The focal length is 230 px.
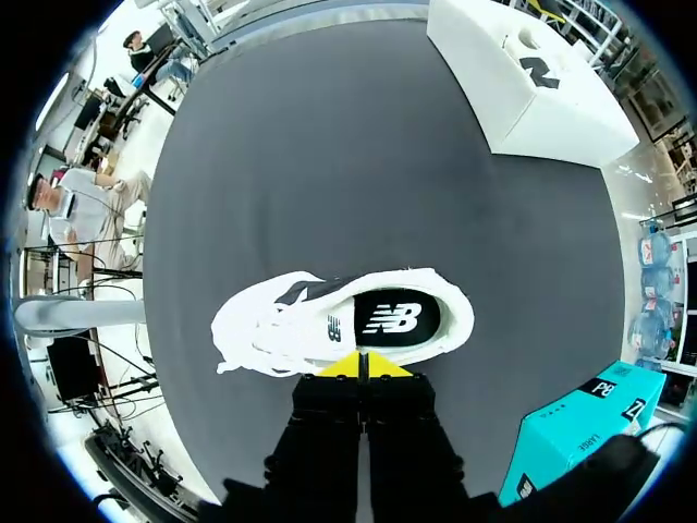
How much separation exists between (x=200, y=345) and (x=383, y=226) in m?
0.34

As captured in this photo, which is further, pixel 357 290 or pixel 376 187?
pixel 376 187

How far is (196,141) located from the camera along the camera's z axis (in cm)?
32.4

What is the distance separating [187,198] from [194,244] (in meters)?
0.10

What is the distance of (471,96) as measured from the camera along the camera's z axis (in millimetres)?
261

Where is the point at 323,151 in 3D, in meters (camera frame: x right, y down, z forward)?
(-0.058, -0.164, 0.289)

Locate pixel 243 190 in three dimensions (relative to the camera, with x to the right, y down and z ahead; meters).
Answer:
(-0.184, -0.118, 0.297)

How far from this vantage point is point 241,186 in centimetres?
29.8

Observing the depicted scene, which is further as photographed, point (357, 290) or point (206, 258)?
point (206, 258)

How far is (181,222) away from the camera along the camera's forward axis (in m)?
0.31

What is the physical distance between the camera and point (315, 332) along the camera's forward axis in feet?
0.58

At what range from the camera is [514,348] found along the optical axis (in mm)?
247

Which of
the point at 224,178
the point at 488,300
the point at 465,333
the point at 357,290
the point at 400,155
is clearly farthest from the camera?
the point at 224,178

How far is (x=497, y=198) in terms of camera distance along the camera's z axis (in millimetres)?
263

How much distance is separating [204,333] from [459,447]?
427 mm

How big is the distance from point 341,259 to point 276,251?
89mm

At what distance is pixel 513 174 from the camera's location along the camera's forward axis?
0.862 feet
